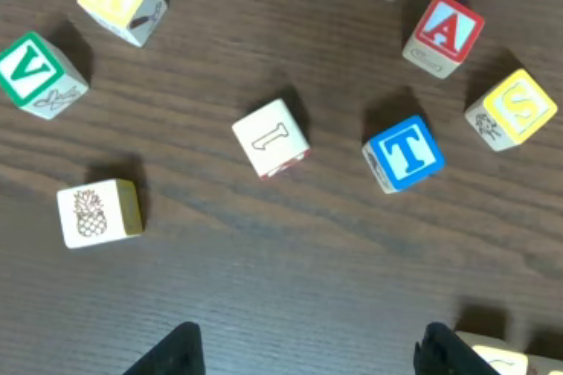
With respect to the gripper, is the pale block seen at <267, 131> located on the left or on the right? left
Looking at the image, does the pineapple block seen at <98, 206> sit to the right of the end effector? No
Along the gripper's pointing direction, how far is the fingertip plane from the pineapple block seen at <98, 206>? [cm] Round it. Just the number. 14
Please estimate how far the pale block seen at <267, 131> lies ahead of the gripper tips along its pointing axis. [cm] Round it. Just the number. 17
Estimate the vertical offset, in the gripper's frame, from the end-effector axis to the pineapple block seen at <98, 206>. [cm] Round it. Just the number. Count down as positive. 5
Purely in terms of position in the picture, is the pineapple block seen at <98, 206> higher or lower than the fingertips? Higher
